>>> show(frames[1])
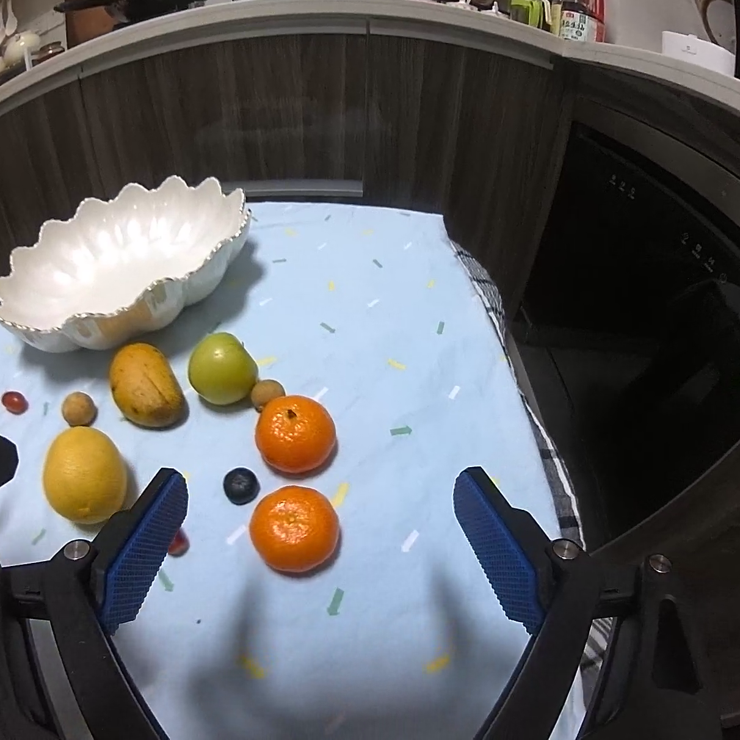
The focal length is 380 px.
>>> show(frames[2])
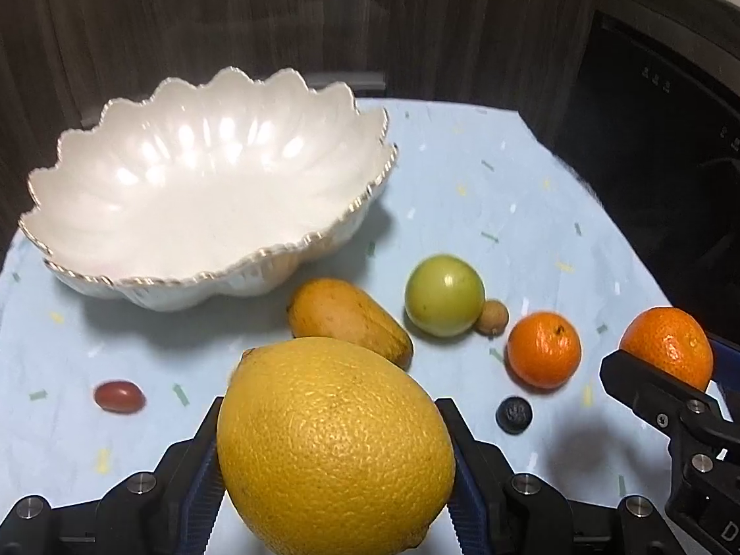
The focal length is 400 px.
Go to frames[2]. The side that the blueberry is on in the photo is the right.
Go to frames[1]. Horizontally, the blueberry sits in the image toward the left.
